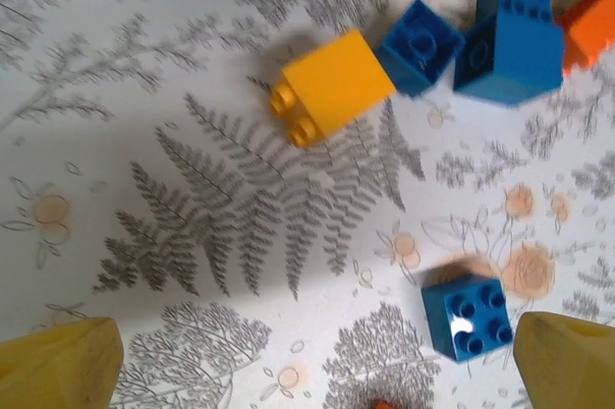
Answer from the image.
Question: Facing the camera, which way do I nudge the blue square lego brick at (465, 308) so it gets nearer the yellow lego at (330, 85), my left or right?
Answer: right

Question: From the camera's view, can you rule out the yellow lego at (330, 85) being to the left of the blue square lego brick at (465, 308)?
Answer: no

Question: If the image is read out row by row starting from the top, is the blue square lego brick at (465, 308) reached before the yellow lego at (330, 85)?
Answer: no

